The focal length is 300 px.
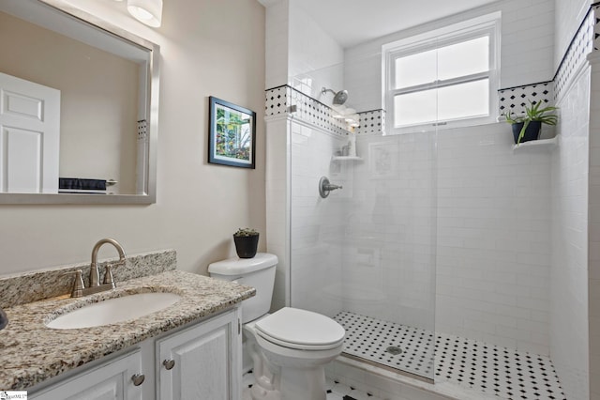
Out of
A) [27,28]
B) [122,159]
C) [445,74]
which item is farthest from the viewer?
[445,74]

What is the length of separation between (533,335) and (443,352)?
2.16 ft

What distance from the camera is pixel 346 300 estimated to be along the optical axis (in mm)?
2395

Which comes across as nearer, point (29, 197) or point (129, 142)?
point (29, 197)

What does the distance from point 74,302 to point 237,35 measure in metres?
1.84

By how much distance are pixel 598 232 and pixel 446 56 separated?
1965mm

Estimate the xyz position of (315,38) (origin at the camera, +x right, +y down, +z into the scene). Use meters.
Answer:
(0.13, -1.40, 2.55)

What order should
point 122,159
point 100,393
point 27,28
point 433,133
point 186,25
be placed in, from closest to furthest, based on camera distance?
point 100,393, point 27,28, point 122,159, point 186,25, point 433,133

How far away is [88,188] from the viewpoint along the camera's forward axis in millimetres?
1290

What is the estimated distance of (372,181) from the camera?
87.4 inches

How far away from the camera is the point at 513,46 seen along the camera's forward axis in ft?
7.41

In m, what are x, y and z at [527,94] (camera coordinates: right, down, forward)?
(1.68, -0.78, 2.19)

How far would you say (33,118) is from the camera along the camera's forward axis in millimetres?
1123

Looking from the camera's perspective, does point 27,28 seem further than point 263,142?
No

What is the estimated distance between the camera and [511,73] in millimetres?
2258

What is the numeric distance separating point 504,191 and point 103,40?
272cm

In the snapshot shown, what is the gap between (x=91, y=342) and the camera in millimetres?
795

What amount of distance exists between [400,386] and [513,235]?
4.63 ft

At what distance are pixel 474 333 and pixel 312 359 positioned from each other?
165 centimetres

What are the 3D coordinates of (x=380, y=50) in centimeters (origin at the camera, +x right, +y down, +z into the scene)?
(76, -141, 279)

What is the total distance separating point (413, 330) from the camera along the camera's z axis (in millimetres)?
2117

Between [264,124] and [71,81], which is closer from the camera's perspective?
[71,81]

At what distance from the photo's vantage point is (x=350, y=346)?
210 centimetres
